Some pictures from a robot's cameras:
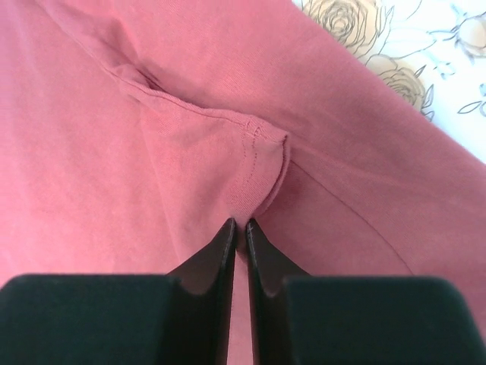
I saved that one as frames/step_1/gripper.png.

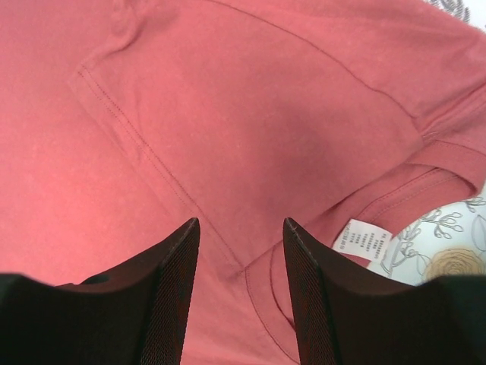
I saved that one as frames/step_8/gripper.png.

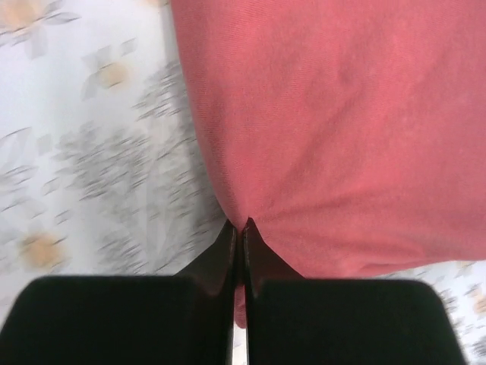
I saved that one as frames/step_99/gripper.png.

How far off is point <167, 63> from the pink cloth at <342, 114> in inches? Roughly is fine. Approx. 3 inches
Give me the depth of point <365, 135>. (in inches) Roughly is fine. Approx. 6 inches
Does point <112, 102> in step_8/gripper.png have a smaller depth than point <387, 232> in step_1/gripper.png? No
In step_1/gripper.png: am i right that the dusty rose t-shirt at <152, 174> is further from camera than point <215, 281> Yes
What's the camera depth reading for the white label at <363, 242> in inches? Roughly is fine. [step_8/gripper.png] Approx. 9 inches
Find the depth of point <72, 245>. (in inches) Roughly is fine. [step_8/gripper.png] Approx. 10 inches
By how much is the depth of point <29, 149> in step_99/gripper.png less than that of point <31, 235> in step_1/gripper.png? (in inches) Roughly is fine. 4 inches
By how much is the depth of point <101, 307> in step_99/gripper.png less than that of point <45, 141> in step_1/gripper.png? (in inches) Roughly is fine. 7 inches
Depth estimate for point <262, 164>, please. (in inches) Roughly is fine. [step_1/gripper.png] Approx. 6 inches
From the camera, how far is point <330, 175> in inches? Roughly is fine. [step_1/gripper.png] Approx. 6 inches
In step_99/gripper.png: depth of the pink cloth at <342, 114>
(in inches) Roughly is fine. Approx. 6 inches
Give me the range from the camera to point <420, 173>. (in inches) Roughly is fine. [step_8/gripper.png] Approx. 8 inches
